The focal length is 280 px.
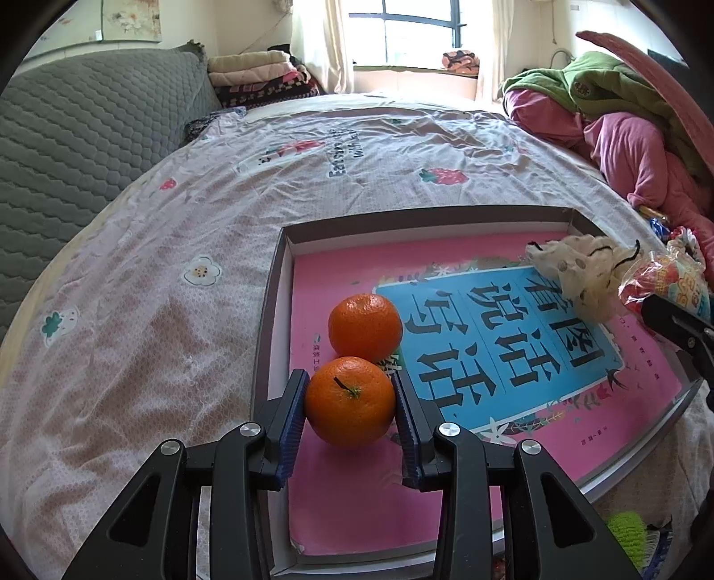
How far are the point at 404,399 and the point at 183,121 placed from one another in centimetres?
129.9

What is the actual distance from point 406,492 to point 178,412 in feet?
0.45

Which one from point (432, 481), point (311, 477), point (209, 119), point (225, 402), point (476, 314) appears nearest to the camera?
point (432, 481)

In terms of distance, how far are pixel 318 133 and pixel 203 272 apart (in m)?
0.43

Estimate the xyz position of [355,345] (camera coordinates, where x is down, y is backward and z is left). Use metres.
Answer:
(0.020, -0.136, -0.001)

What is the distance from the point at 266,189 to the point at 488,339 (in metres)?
0.30

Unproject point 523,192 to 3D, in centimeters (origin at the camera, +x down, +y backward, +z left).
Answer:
(-15.7, -30.5, -23.6)

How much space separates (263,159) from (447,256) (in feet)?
1.15

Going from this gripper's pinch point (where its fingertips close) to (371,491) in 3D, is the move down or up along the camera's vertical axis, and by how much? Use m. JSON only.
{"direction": "down", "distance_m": 0.048}

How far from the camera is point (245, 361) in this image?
15.6 cm

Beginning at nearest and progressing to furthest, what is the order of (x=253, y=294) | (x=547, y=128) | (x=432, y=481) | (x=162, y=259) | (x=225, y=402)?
(x=432, y=481) → (x=225, y=402) → (x=253, y=294) → (x=162, y=259) → (x=547, y=128)

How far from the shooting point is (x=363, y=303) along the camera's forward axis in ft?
0.46

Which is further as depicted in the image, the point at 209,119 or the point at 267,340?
the point at 209,119

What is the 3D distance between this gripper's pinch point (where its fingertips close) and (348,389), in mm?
33

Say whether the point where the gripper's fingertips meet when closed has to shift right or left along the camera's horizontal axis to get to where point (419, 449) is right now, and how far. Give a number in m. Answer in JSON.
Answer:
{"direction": "right", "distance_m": 0.020}

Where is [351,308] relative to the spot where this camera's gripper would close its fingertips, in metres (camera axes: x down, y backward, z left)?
(-0.034, -0.009, 0.000)

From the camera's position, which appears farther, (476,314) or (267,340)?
(476,314)

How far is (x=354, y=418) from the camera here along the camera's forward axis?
0.09 meters

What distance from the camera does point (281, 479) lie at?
0.07 metres

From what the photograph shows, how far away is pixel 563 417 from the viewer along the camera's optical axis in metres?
0.11

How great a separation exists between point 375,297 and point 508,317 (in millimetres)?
92

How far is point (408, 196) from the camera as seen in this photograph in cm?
29.2

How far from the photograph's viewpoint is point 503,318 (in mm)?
162

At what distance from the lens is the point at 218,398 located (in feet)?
0.46

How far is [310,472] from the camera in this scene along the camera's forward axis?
0.362 ft

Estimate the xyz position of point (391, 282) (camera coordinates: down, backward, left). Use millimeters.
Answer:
(-17, -195, -27)

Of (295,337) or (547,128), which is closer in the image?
(295,337)
